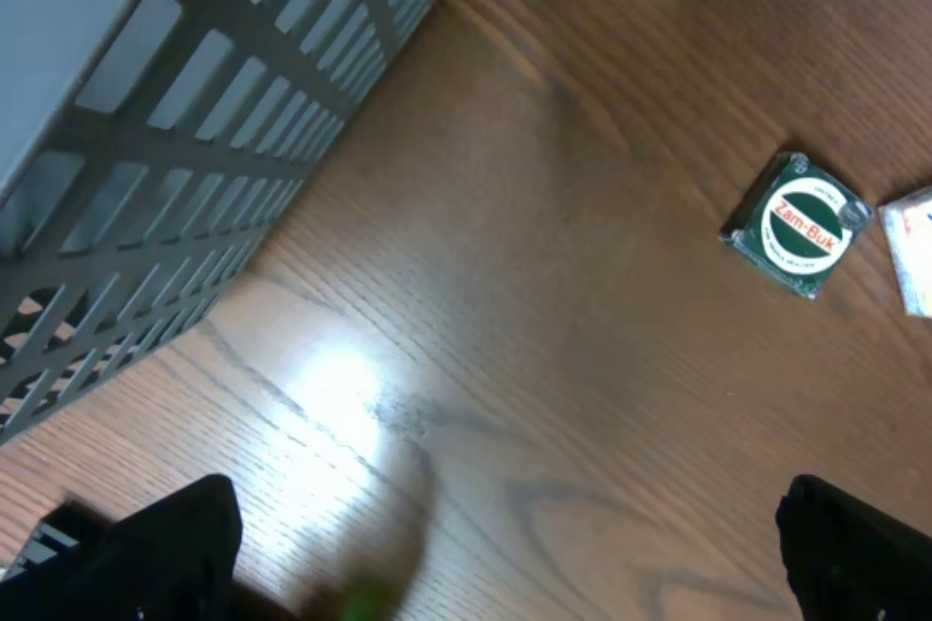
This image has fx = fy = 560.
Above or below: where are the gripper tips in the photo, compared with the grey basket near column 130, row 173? below
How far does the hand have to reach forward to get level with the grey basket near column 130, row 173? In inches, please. 2.8
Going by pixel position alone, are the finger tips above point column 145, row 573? yes
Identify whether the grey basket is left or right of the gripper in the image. left
